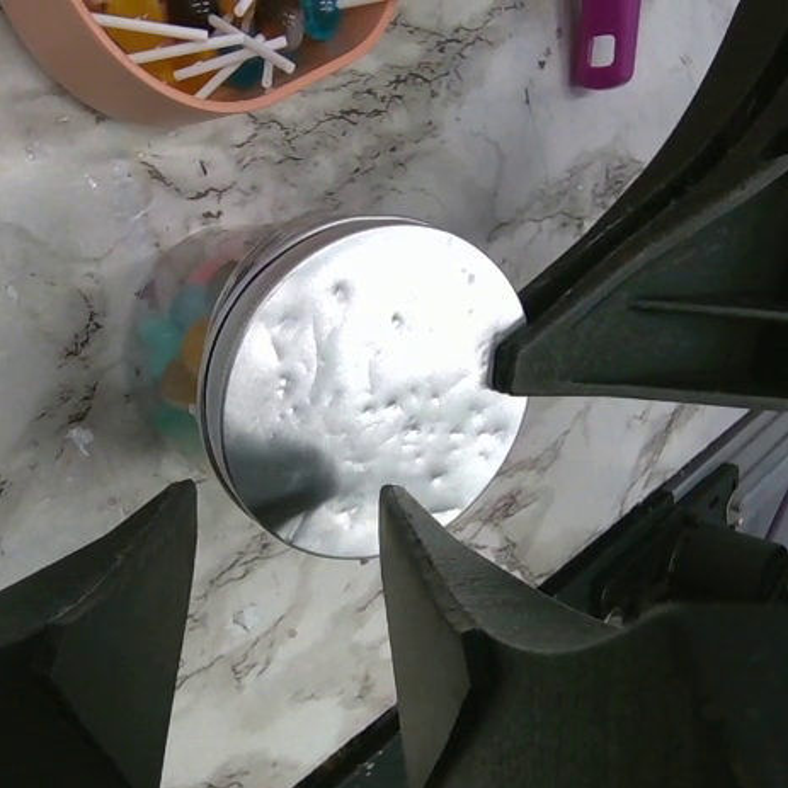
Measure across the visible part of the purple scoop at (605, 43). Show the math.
Physical size ≈ 2.6 cm
Edge pixels: (573, 40), (636, 47)
Size in pixels = √((636 − 573)² + (47 − 40)²) = 63 px
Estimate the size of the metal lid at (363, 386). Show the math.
Physical size ≈ 8.0 cm
Edge pixels: (363, 220), (363, 557)
Size in pixels = 557 − 220 = 337 px
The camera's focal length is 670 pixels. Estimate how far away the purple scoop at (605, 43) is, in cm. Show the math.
Distance from the camera = focal length × physical size ÷ size in pixels = 670 × 2.6 ÷ 63 = 27.7 cm
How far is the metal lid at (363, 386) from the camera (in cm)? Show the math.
Distance from the camera = focal length × physical size ÷ size in pixels = 670 × 8.0 ÷ 337 = 15.9 cm
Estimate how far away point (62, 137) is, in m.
0.17
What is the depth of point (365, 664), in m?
0.29
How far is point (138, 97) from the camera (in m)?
0.15
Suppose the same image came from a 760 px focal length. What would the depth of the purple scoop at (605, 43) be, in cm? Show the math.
Distance from the camera = focal length × physical size ÷ size in pixels = 760 × 2.6 ÷ 63 = 31.4 cm
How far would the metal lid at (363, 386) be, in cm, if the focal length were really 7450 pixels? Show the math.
Distance from the camera = focal length × physical size ÷ size in pixels = 7450 × 8.0 ÷ 337 = 176.9 cm
